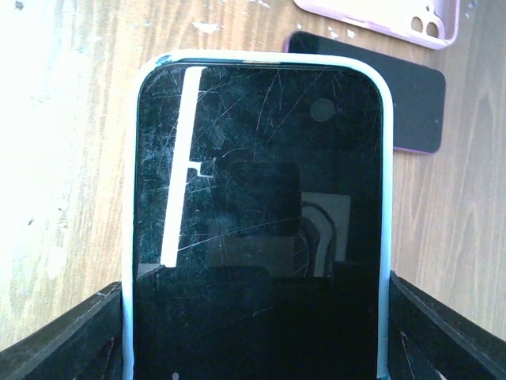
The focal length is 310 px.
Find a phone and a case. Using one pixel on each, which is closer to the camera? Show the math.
Phone: pixel (257, 185), depth ≈ 8.5 cm
Case: pixel (425, 23), depth ≈ 25.7 cm
Depths: 8.5 < 25.7
Answer: phone
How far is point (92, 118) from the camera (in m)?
0.18
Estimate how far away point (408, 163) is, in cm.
25.9
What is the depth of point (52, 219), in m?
0.17
